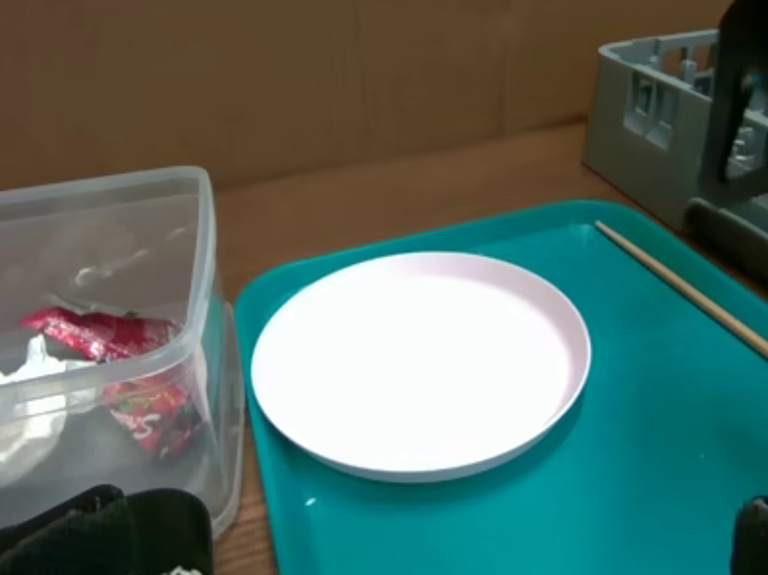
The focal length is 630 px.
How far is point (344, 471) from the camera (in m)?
0.307
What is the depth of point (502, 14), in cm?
59.3
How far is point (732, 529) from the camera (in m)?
0.271
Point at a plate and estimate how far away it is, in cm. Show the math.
Pixel: (423, 354)
Opposite edges: (251, 367), (587, 367)
Span in pixels = 587 - 251 = 336 px
Real span ~ 18.2 cm
Depth = focal length * real span / span in pixels = 630 * 18.2 / 336 = 34.1 cm
